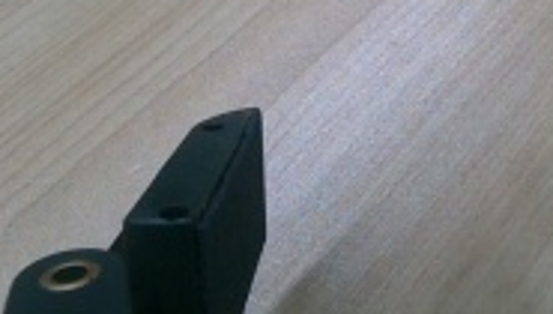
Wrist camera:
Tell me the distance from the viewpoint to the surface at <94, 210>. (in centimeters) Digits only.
13.1
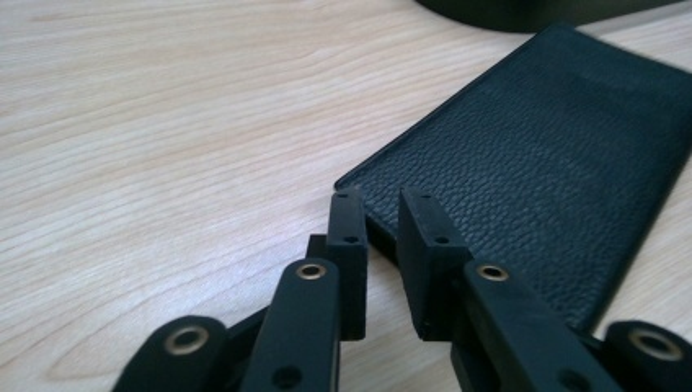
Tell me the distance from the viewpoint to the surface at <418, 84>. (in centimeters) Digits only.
19.8
